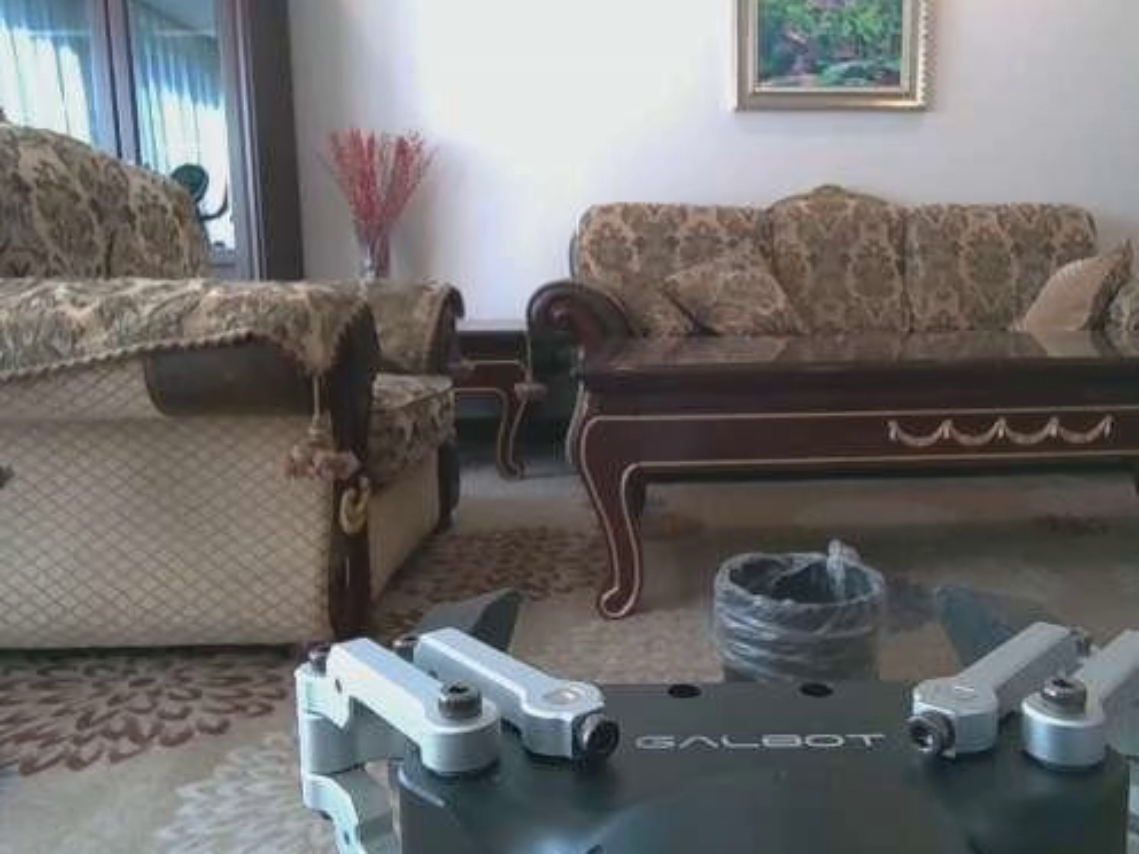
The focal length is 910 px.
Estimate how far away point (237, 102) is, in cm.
321.4
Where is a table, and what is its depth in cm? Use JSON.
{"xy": [981, 430], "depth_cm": 179.0}
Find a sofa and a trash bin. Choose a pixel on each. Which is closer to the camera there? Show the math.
Sofa: pixel (841, 272), depth ≈ 349.1 cm
Trash bin: pixel (800, 614), depth ≈ 112.8 cm
Depths: 112.8 < 349.1
Closer to the camera: trash bin
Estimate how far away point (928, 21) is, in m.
3.68
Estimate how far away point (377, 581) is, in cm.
179.1
